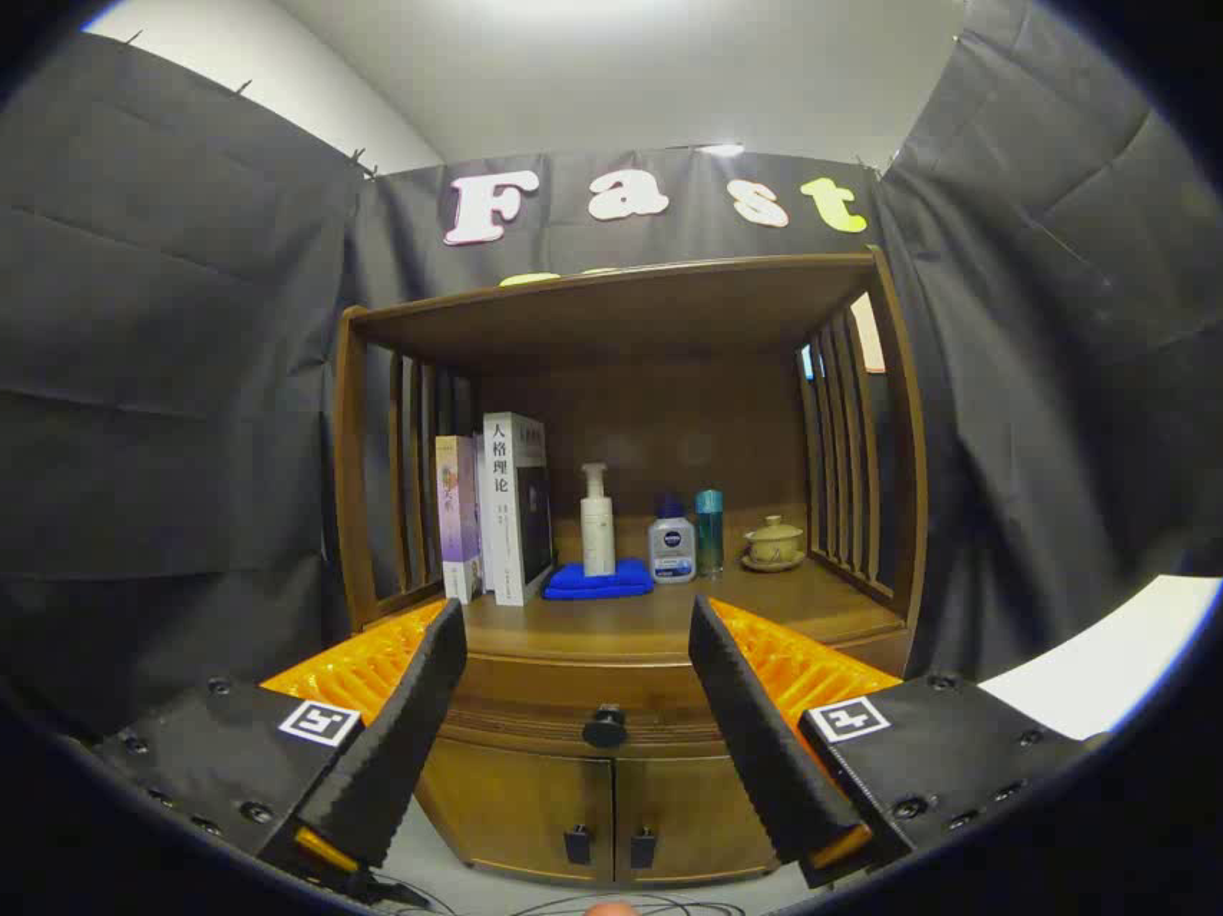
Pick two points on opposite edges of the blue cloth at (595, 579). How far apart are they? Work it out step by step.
Actual size ≈ 12.8 cm
Edge pixels: (547, 584), (650, 575)
Size in pixels = √((650 - 547)² + (584 - 575)²) = 103 px
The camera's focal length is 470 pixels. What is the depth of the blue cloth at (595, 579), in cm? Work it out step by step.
Depth = focal length × actual size / size in pixels = 470 × 12.8 / 103 = 58.4 cm
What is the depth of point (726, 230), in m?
1.282
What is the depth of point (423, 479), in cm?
57.4
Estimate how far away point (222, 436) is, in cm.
76.7
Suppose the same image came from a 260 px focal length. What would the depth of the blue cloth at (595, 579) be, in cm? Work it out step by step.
Depth = focal length × actual size / size in pixels = 260 × 12.8 / 103 = 32.3 cm
